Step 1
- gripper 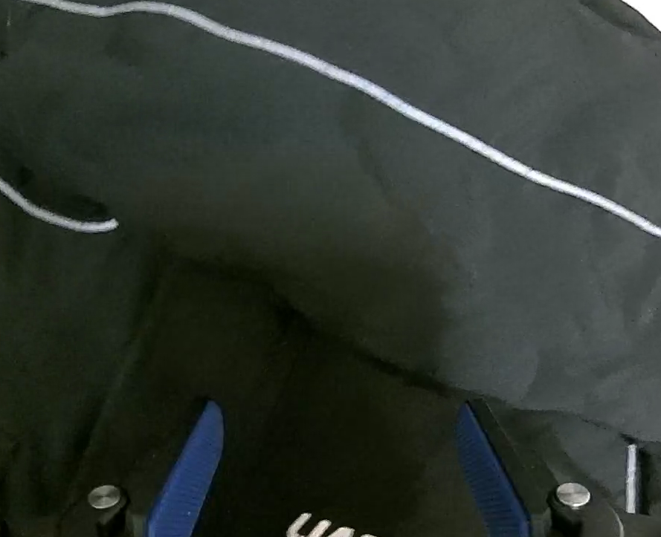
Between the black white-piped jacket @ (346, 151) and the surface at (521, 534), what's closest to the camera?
the surface at (521, 534)

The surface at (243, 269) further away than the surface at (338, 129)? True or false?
false

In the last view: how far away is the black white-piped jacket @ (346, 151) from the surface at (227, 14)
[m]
0.087 m

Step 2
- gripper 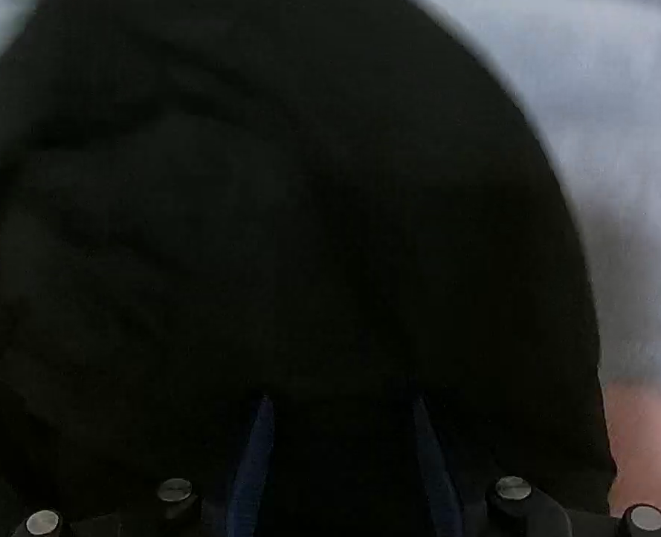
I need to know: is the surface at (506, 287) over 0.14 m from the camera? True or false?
false

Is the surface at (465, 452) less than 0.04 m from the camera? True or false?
false

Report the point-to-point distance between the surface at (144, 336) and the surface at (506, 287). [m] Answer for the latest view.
0.104 m

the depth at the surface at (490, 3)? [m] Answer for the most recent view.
0.154 m

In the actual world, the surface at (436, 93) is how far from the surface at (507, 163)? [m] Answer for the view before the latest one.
0.042 m

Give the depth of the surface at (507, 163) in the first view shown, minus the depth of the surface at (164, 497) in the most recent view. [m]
0.107 m

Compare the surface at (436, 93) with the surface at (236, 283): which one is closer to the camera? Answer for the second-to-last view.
the surface at (236, 283)

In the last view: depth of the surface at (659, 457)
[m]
0.092 m

